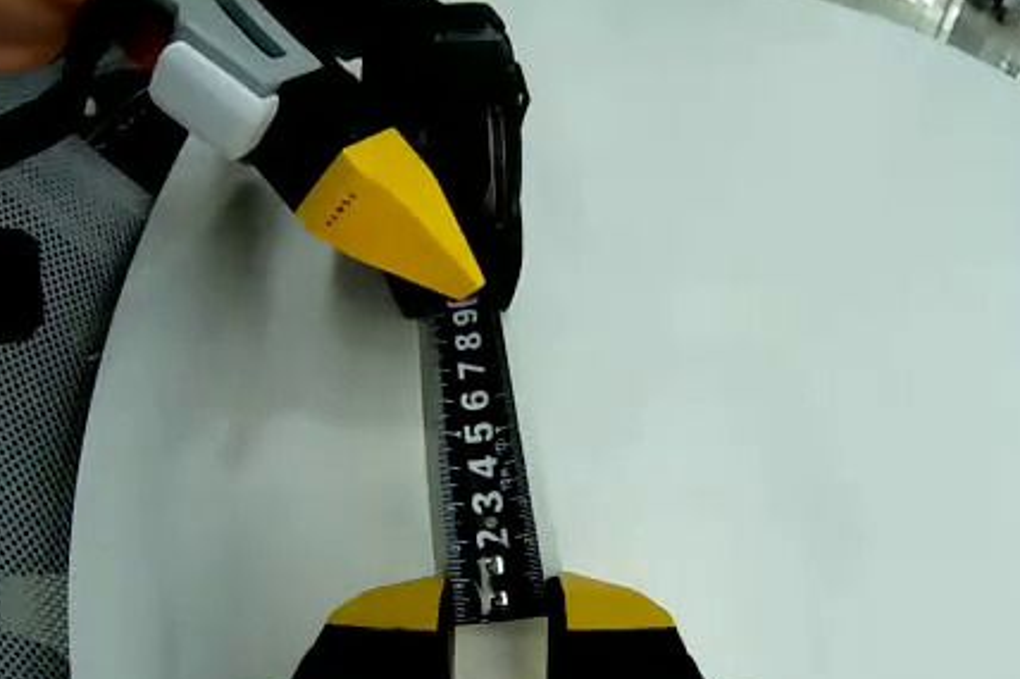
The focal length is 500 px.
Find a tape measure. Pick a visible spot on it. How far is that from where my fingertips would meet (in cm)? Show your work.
Where the fingertips would meet: pixel (518, 555), depth ≈ 12.5 cm
Tape measure: pixel (492, 565), depth ≈ 10.9 cm
Ahead = object depth - fingertip depth = 10.9 - 12.5 = -1.6 cm
Right of the fingertips ≈ -0.7 cm
Down from the fingertips ≈ -0.5 cm
Distance = √(ahead² + right² + down²) = √((-1.6)² + (-0.7)² + (-0.5)²) = 1.8 cm
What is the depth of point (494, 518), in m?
0.117
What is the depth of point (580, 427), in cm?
14.9
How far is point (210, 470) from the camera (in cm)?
13.8
